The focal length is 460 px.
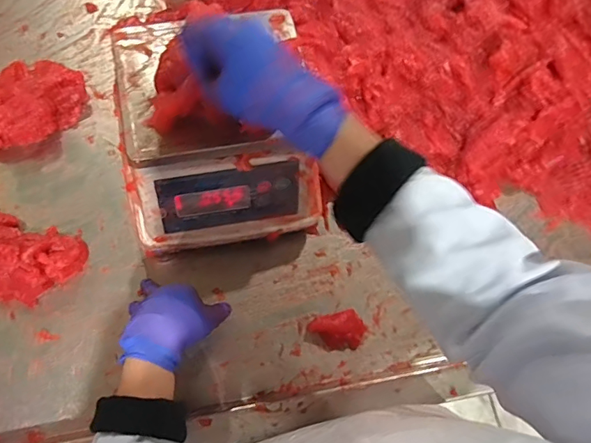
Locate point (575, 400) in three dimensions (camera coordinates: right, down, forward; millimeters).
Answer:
(152, 100, 275)

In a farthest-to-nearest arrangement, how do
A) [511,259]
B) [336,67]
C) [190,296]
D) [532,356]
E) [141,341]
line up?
[336,67] > [190,296] > [141,341] > [511,259] > [532,356]

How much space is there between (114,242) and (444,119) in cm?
47.5

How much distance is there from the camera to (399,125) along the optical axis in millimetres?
670

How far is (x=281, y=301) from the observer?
0.580 m

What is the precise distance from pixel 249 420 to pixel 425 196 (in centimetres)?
31.0

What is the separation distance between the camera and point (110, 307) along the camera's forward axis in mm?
540

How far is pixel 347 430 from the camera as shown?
31.5cm

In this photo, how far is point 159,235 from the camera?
53.0 cm

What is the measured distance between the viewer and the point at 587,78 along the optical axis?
696 millimetres

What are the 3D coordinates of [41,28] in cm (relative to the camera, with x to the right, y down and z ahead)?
(-38.1, -28.8, 65.7)

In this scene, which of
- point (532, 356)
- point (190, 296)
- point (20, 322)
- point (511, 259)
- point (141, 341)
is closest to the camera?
point (532, 356)

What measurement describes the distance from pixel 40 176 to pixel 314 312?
0.412m

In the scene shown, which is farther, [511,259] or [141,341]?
[141,341]

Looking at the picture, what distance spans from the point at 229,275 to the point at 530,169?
0.426m

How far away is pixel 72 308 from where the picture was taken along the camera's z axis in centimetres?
52.9

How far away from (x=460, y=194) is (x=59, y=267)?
17.15 inches

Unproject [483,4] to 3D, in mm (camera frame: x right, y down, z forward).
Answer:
(233, -275, 656)

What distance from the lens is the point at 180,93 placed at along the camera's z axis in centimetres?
43.7

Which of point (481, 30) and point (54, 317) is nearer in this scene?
point (54, 317)

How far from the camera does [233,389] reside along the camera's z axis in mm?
535

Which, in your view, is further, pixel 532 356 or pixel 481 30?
pixel 481 30

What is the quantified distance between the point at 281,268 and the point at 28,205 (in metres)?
0.348
